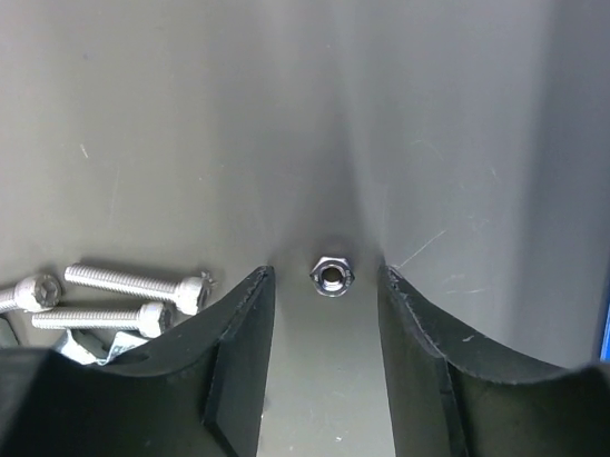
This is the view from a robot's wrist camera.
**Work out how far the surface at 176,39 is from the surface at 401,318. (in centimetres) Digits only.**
10.6

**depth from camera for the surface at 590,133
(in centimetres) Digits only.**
13.4

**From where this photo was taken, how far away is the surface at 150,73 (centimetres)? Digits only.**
13.7

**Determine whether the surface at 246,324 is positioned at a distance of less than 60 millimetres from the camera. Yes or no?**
No.

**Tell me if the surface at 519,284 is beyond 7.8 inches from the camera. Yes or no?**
No.

